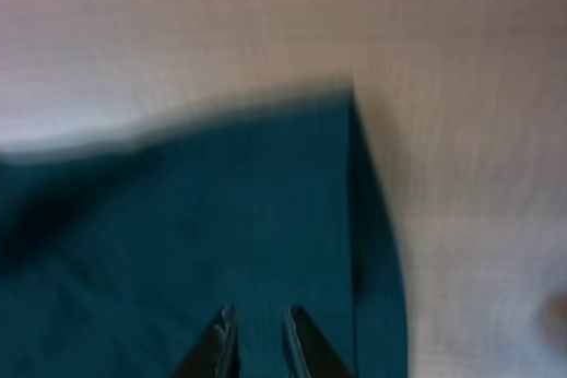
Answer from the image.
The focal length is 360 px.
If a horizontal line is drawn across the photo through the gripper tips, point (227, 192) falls above it.
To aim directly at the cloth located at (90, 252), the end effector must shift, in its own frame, down.
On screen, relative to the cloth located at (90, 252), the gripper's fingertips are lower.
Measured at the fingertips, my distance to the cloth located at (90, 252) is 158 millimeters.
